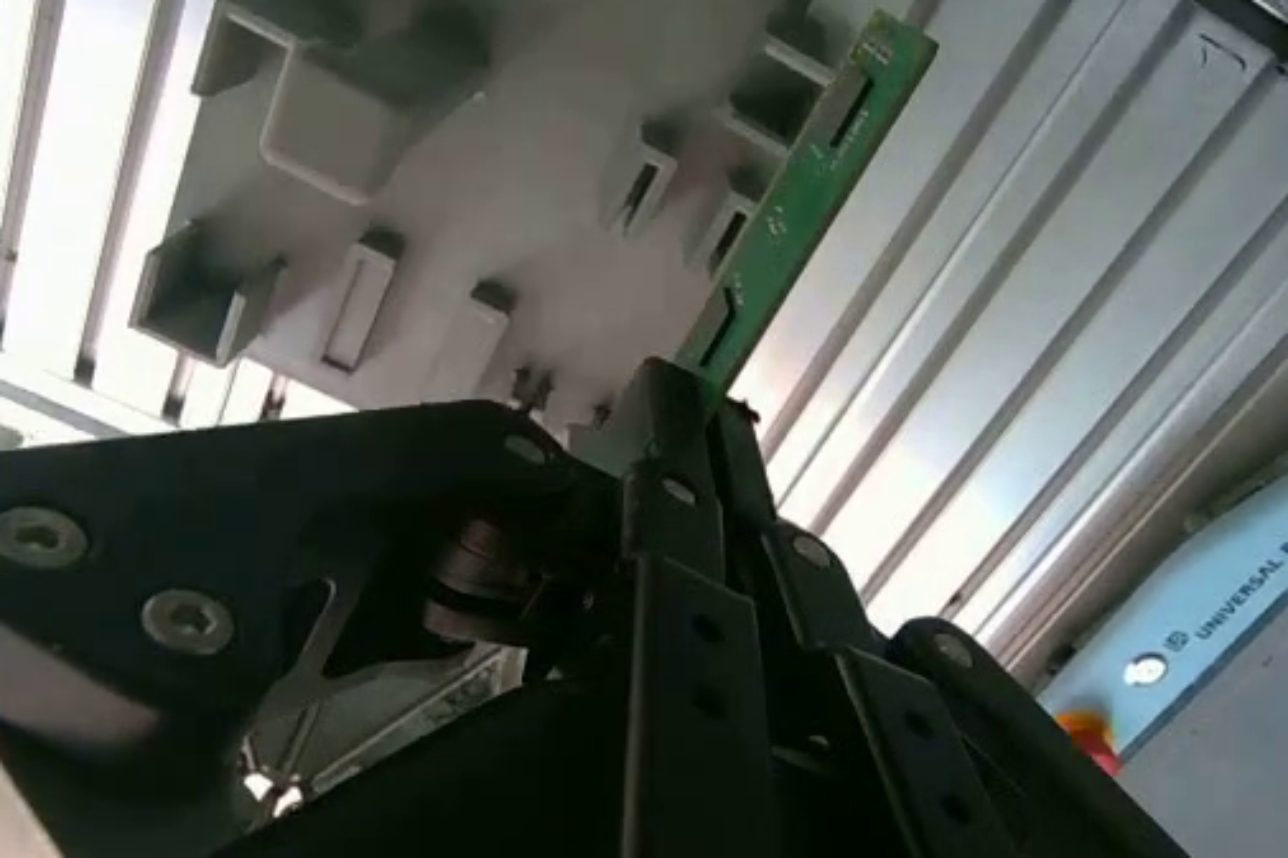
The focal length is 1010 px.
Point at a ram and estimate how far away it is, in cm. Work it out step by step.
Pixel: (795, 197)
Opposite edges: (695, 371), (908, 27)
Size in pixels = √((908 − 695)² + (371 − 27)²) = 405 px
Real size ≈ 6.2 cm
Depth = focal length × real size / size in pixels = 1010 × 6.2 / 405 = 15.5 cm
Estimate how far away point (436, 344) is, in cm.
40.9
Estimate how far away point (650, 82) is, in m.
0.36
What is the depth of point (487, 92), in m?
0.36
